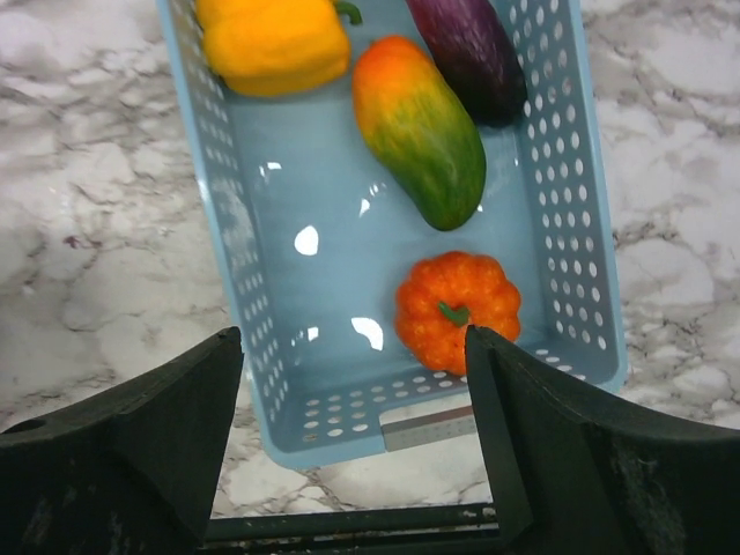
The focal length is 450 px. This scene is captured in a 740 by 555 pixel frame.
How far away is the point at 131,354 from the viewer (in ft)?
1.046

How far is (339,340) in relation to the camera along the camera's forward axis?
32.4cm

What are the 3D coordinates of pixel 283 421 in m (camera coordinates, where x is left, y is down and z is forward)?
(0.054, 0.085, 0.273)

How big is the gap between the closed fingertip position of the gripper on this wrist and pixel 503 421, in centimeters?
5.6

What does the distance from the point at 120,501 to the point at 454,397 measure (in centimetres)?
22.3

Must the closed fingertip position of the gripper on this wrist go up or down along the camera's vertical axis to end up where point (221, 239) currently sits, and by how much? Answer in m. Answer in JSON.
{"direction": "up", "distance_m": 0.040}

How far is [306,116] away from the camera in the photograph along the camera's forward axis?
0.306 metres

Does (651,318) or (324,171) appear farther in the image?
(651,318)

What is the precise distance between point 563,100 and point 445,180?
3.13 inches

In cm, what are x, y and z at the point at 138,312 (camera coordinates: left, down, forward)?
(16.5, 2.2, 31.6)

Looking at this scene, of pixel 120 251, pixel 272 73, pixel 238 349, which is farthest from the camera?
pixel 120 251

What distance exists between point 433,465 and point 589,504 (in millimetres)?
299

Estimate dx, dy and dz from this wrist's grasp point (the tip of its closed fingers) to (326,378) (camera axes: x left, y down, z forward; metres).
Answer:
(0.028, 0.051, 0.177)

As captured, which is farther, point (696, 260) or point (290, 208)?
point (696, 260)

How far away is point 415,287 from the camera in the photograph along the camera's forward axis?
0.921ft

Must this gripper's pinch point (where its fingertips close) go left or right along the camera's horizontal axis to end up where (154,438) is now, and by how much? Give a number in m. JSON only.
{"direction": "left", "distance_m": 0.038}

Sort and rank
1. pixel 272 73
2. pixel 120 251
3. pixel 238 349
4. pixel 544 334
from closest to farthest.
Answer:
pixel 238 349
pixel 272 73
pixel 120 251
pixel 544 334

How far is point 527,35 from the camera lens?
27.6cm

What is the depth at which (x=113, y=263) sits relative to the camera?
31.1 cm

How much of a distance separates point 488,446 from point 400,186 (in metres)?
0.196

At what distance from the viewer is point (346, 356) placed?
12.84 inches

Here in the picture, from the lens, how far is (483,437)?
13.1cm

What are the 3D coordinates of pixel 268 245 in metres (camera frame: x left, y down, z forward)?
(0.072, -0.024, 0.313)

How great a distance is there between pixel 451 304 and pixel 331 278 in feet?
0.295

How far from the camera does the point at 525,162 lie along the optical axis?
314mm

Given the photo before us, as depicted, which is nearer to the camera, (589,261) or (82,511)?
(82,511)
